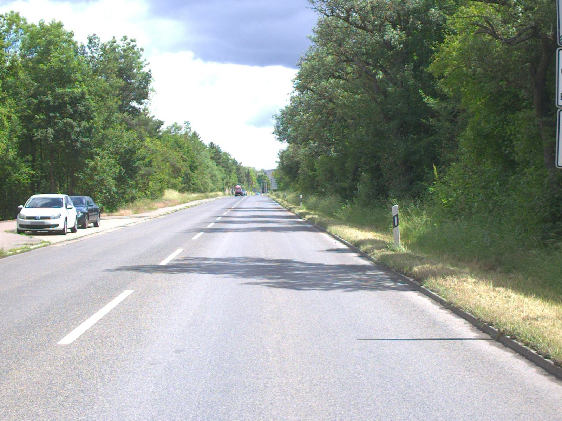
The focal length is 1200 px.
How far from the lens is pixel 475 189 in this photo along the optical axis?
3347 centimetres

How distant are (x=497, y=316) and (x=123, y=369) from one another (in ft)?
15.1

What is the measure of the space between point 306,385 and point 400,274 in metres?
12.3

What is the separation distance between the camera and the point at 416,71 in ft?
144

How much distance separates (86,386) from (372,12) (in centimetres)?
3475

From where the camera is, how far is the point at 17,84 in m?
75.6

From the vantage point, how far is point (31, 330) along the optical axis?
12.8m

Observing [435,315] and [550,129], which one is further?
[550,129]

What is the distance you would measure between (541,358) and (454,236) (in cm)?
1834

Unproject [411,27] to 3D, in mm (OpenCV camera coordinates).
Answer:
(4788, -6642, 44038)

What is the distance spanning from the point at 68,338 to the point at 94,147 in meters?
63.3

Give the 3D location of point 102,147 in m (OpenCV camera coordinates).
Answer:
(-11.24, -3.93, 75.72)

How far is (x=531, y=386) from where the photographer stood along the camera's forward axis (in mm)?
9369

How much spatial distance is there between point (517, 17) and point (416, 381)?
49.3 ft

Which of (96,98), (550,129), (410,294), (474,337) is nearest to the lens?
(474,337)

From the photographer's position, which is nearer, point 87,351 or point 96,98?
point 87,351

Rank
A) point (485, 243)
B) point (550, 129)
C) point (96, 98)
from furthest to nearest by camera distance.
point (96, 98)
point (485, 243)
point (550, 129)

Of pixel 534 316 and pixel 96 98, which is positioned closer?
pixel 534 316

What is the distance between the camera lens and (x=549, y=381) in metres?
9.68

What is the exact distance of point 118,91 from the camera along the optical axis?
78136 millimetres

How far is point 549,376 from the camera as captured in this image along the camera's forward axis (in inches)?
393

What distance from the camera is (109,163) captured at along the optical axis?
245 feet

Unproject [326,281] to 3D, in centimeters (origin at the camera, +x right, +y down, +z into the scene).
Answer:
(74, 115, 1942)
